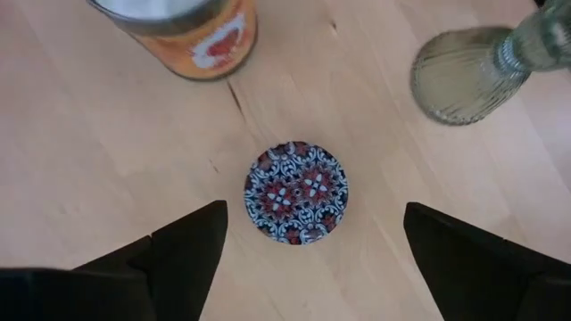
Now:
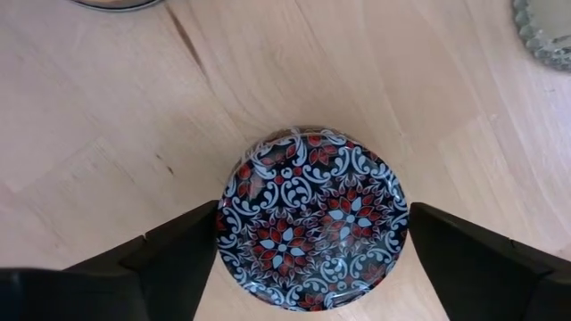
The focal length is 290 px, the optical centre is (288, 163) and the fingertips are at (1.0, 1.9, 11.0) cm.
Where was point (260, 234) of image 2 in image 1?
[268, 190]
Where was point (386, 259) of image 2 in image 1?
[335, 212]
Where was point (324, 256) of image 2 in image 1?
[301, 206]
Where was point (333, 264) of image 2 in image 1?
[305, 212]
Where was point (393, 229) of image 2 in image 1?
[339, 195]
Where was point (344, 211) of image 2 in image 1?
[312, 180]
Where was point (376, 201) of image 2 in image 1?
[330, 177]
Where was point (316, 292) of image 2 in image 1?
[295, 228]
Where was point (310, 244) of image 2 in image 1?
[294, 198]
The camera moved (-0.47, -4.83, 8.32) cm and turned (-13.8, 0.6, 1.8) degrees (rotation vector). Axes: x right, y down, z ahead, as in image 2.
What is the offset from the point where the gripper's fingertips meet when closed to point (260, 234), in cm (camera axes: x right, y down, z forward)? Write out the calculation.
In image 1: (268, 190)
Lens distortion: small
Corrected for the turn = (268, 190) rotated by (13.8, -0.6, -1.8) degrees = (265, 120)
Parallax in y = 120 − 234 = -114 px
Pixels from centre = 120 − 163 = -43 px
Depth = (focal length × move down − pixels from centre × move ahead) / parallax = (290 × (-4.83) − (-43) × 8.32) / (-114) = (-1400.7 − (-357.76)) / (-114) = -1042.94 / (-114) = 9.1 cm
Right of the camera = (x − centre x) × depth / focal length = (260 − 288) × 9.1 / 290 = -0.9 cm
Down from the camera = (y − centre y) × depth / focal length = (234 − 163) × 9.1 / 290 = 2.2 cm
Offset = (right, down, depth) − fingertips = (-0.9, 2.2, 9.1) − (1.0, 1.9, 11.0) = (-1.9, 0.3, -1.9) cm
If I closed now, would that point be between the fingertips? yes
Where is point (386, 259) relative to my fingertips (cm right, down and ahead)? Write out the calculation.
In image 1: (335, 212)
Lens distortion: small
Corrected for the turn = (335, 212) rotated by (13.8, -0.6, -1.8) degrees = (332, 140)
Parallax in y = 140 − 259 = -119 px
Pixels from centre = 140 − 163 = -23 px
Depth = (focal length × move down − pixels from centre × move ahead) / parallax = (290 × (-4.83) − (-23) × 8.32) / (-119) = (-1400.7 − (-191.36)) / (-119) = -1209.34 / (-119) = 10.2 cm
Right of the camera = (x − centre x) × depth / focal length = (386 − 288) × 10.2 / 290 = 3.4 cm
Down from the camera = (y − centre y) × depth / focal length = (259 − 163) × 10.2 / 290 = 3.4 cm
Offset = (right, down, depth) − fingertips = (3.4, 3.4, 10.2) − (1.0, 1.9, 11.0) = (2.4, 1.5, -0.8) cm
If I closed now, would that point be between the fingertips? maybe
